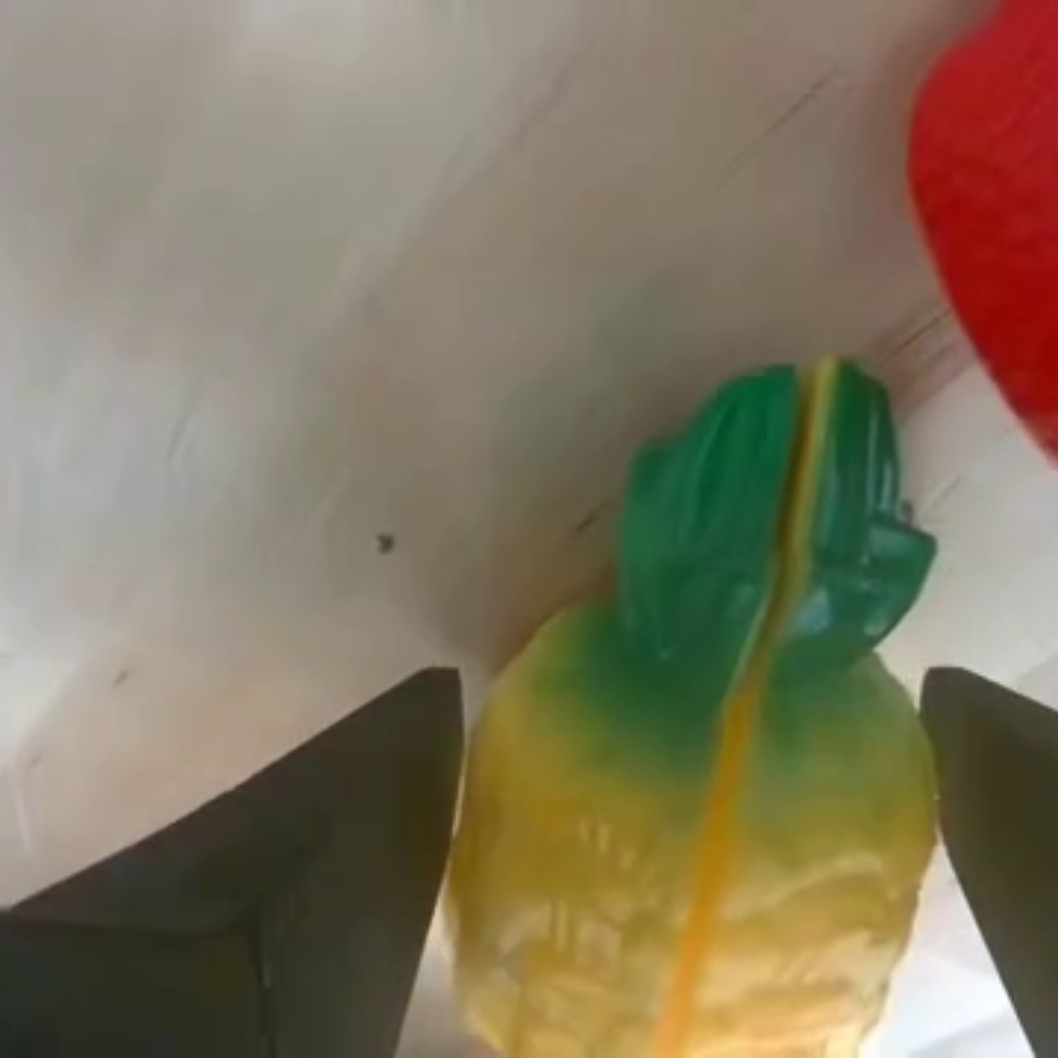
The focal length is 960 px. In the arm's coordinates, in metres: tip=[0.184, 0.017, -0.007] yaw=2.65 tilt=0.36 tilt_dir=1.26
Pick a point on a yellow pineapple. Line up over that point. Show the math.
Yellow pineapple: at (692, 771)
Going straight down, the gripper lands at: (707, 697)
Offset right in the picture ≈ -0.005 m
Offset up in the picture ≈ 0.012 m, ignoring height (the point only appears below the landing spot because of the viewpoint)
Picture right, in the arm's axes = (cos(yaw), sin(yaw)) = (cos(2.65), sin(2.65)) = (-0.882, 0.472)
Picture up, in the arm's axes = (-sin(yaw), cos(yaw)) = (-0.472, -0.882)
Move = offset right * picture right + offset up * picture up = -0.005 * (-0.882, 0.472) + 0.012 * (-0.472, -0.882) = (-0.001, -0.013) m
New position = tip + move = (0.184, 0.017) + (-0.001, -0.013) = (0.183, 0.004) m
Length of the move = sqrt((-0.001)^2 + (-0.013)^2) = 0.013 m
Lined up before moving (within 0.02 m)? 0.013 < 0.02, so yes
